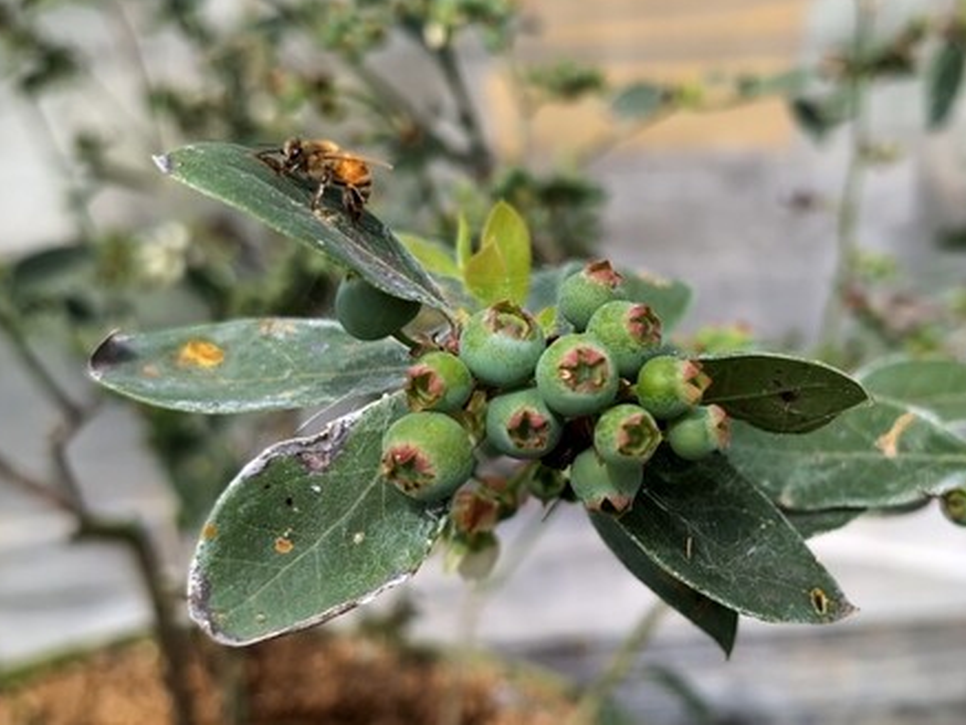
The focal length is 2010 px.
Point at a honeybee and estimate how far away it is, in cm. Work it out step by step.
Position in the image: (326, 171)
Opposite edges: (261, 151), (372, 188)
Span in pixels = √((372 - 261)² + (188 - 151)²) = 117 px
Actual span ≈ 1.4 cm
Depth = focal length · actual span / span in pixels = 2010 · 1.4 / 117 = 24.1 cm
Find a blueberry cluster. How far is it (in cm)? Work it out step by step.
Position in the image: (549, 403)
Opposite edges: (381, 452), (699, 368)
Span in pixels = √((699 - 381)² + (452 - 368)²) = 329 px
Actual span ≈ 3.6 cm
Depth = focal length · actual span / span in pixels = 2010 · 3.6 / 329 = 22.0 cm
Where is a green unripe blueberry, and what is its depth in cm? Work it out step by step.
Position in the image: (427, 456)
Opposite edges: (381, 447), (474, 463)
Span in pixels = √((474 - 381)² + (463 - 447)²) = 94 px
Actual span ≈ 1.0 cm
Depth = focal length · actual span / span in pixels = 2010 · 1.0 / 94 = 21.4 cm
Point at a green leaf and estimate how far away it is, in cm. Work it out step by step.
Position in the image: (248, 365)
Opposite edges: (89, 368), (410, 361)
Span in pixels = √((410 - 89)² + (368 - 361)²) = 321 px
Actual span ≈ 3.9 cm
Depth = focal length · actual span / span in pixels = 2010 · 3.9 / 321 = 24.4 cm
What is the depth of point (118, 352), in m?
0.248
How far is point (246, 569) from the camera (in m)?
0.222
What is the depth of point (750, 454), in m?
0.269
